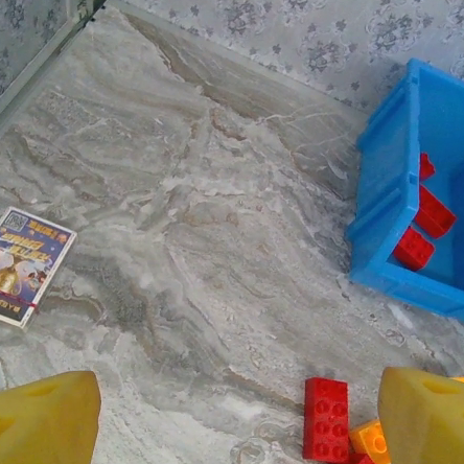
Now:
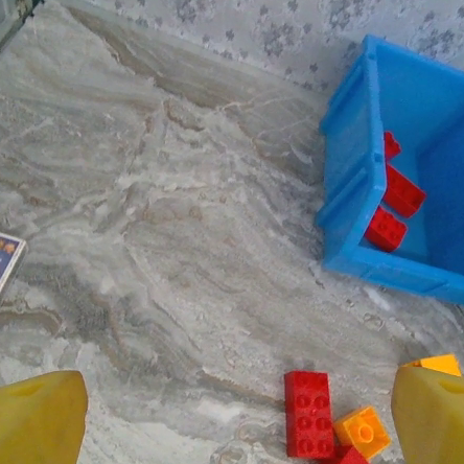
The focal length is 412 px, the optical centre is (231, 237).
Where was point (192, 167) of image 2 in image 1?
[232, 175]
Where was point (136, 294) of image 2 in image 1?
[172, 291]
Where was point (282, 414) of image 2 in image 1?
[301, 417]
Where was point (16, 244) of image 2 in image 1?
[68, 235]
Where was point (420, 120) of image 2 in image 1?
[457, 145]
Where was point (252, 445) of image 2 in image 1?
[270, 444]
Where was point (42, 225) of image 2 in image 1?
[91, 219]
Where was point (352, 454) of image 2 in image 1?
[366, 462]
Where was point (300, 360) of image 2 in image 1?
[321, 367]
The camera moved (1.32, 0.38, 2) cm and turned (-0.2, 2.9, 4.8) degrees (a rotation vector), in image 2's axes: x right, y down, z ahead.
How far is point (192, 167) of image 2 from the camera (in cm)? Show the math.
Same point in image 1: (232, 175)
Lens distortion: small
Without the rotation = (232, 175) rotated by (0.2, -2.9, -4.8) degrees = (206, 174)
Parallax in x = 206 - 192 = 14 px
Pixels from centre = 206 - 231 = -25 px
Depth = (focal length * move right - pixels from centre * move ahead) / parallax = (412 * 1.32 - (-25) * 2) / 14 = (543.84 - (-50)) / 14 = 593.84 / 14 = 42.4 cm
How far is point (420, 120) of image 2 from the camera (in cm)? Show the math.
Same point in image 1: (457, 145)
Lens distortion: small
Without the rotation = (457, 145) rotated by (0.2, -2.9, -4.8) degrees = (423, 129)
Parallax in y = 129 - 120 = 9 px, too small to triangulate
Depth by eye: about 49.5 cm
